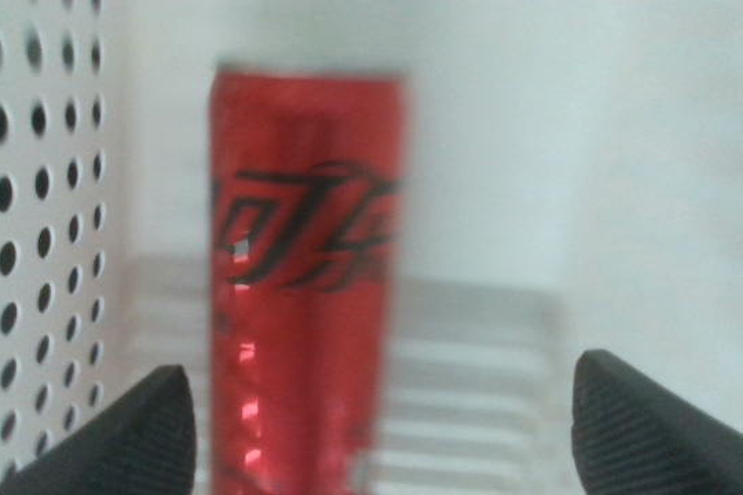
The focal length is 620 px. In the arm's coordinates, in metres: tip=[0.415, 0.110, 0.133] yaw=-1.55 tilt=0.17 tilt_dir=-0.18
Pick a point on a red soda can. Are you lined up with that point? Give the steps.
Red soda can: pixel (307, 275)
Going straight down, the gripper lands at: (370, 273)
Error right in the picture ≈ -0.020 m
Error up in the picture ≈ 0.010 m
Picture right, in the arm's axes = (cos(yaw), sin(yaw)) = (cos(-1.55), sin(-1.55)) = (0.021, -1.000)
Picture up, in the arm's axes = (-sin(yaw), cos(yaw)) = (1.000, 0.021)
Move = error right · picture right + error up · picture up = -0.020 · (0.021, -1.000) + 0.010 · (1.000, 0.021) = (0.010, 0.020) m
Target = tip + move = (0.415, 0.110) + (0.010, 0.020) = (0.425, 0.130) m
Length of the move = √(0.010² + 0.020²) = 0.022 m
Lined up (within 0.02 m)? 0.022 ≥ 0.02, so no
